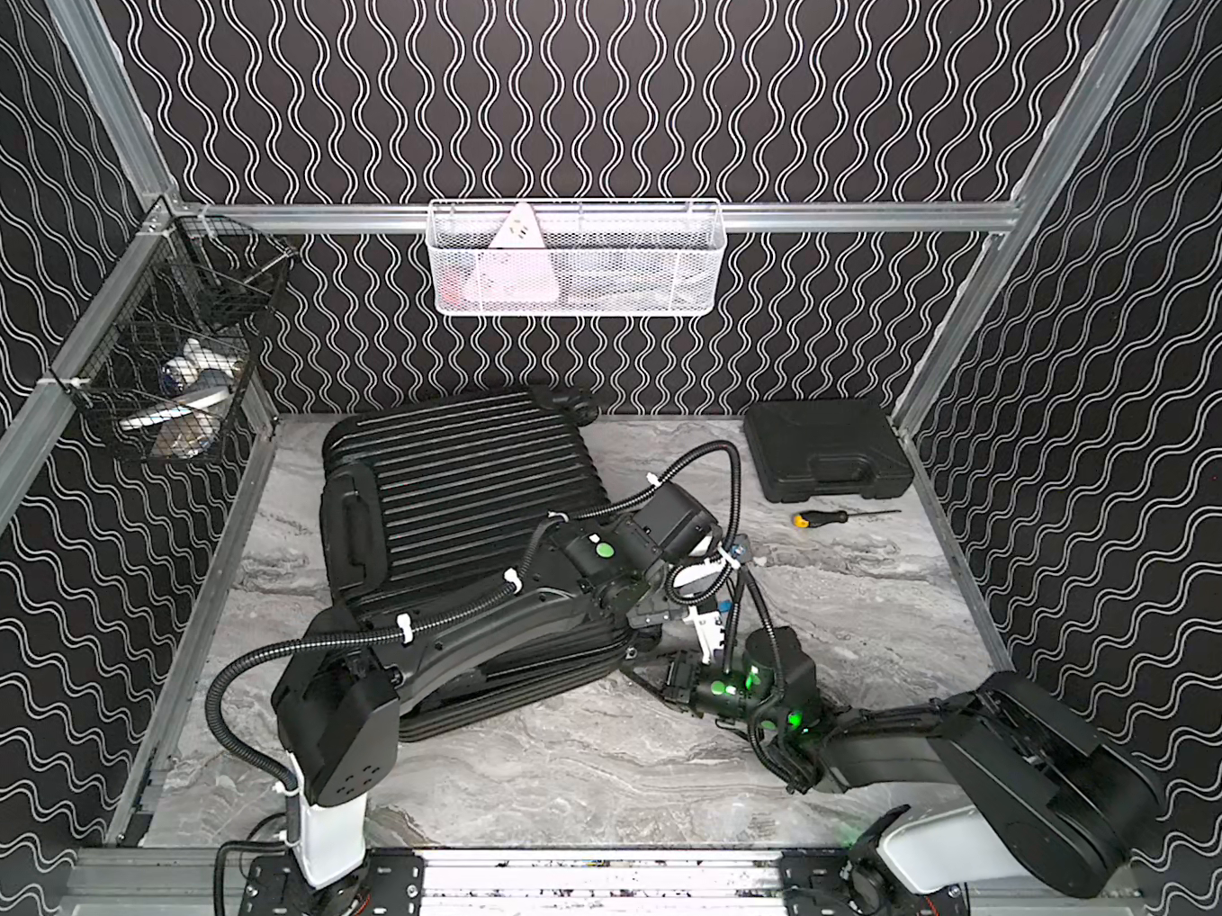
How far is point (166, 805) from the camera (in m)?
0.819
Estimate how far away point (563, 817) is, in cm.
81.1
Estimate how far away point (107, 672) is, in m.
0.827
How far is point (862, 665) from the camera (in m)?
0.932
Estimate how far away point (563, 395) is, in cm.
99.8
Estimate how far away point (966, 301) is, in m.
1.051
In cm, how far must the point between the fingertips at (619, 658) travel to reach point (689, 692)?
10.8
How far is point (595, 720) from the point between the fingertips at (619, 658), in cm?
11.1
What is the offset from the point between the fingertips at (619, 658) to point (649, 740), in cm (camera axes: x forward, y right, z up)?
3.7, 4.2, -11.5
